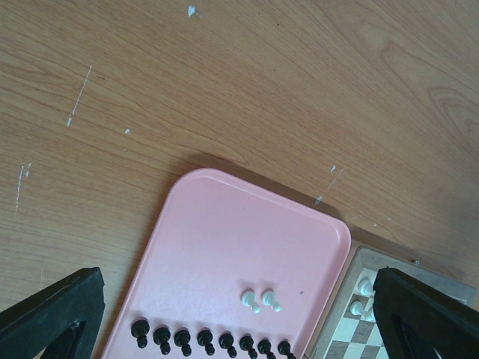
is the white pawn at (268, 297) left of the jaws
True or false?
false

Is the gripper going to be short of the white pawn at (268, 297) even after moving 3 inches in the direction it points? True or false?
true

